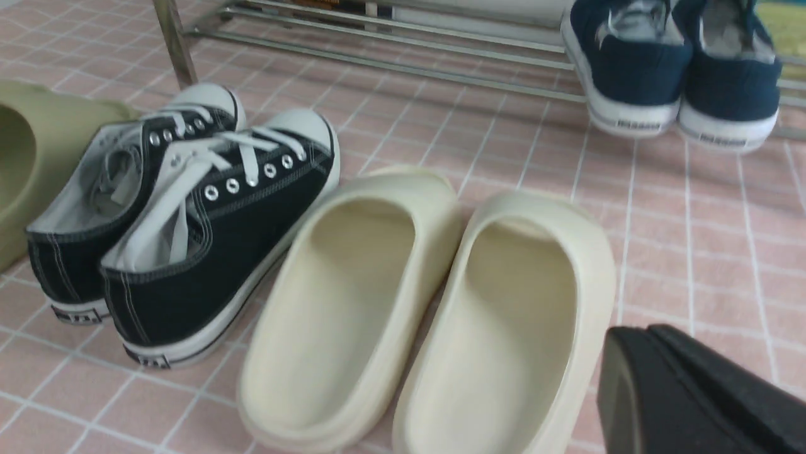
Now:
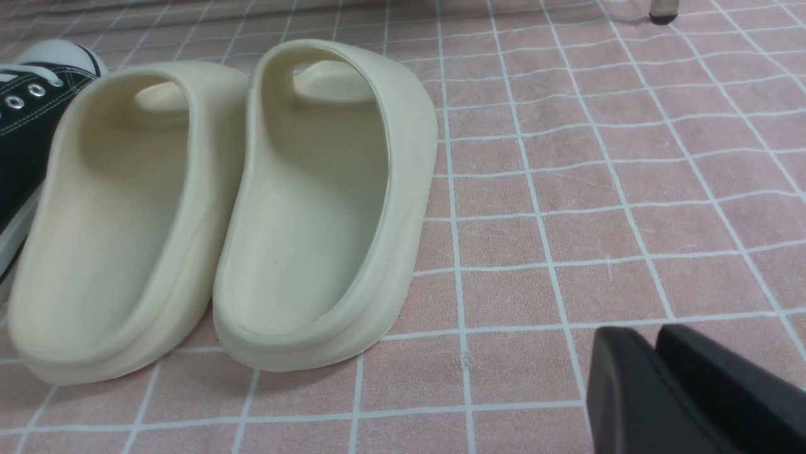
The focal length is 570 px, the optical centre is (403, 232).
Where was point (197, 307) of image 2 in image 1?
[383, 407]
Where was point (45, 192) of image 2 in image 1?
[283, 270]
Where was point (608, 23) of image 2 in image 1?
[804, 220]
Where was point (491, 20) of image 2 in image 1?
[686, 179]
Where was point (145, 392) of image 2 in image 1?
out of view
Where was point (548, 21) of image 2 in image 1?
[743, 198]
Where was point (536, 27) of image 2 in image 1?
[730, 201]
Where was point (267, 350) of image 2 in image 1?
out of view
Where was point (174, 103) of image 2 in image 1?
[392, 204]
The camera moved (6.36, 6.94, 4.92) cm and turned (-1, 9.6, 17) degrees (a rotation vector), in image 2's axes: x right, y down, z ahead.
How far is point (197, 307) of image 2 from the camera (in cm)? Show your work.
Match in image 1: (383, 407)
Lens distortion: small
With the camera's turn undone = (383, 407) rotated by (1, -9.6, -17) degrees = (339, 411)
Parallax in x = 339 − 197 = 142 px
Pixels from centre = 339 − 403 = -64 px
Depth = (focal length × move right − pixels from centre × move ahead) / parallax = (570 × 6.36 − (-64) × 4.92) / 142 = (3625.2 − (-314.88)) / 142 = 3940.08 / 142 = 27.7 cm
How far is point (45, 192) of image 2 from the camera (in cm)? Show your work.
Match in image 1: (283, 270)
Lens distortion: small
With the camera's turn undone = (283, 270) rotated by (1, -9.6, -17) degrees = (196, 311)
Parallax in x = 196 − 45 = 151 px
Pixels from centre = 196 − 403 = -207 px
Depth = (focal length × move right − pixels from centre × move ahead) / parallax = (570 × 6.36 − (-207) × 4.92) / 151 = (3625.2 − (-1018.44)) / 151 = 4643.64 / 151 = 30.8 cm
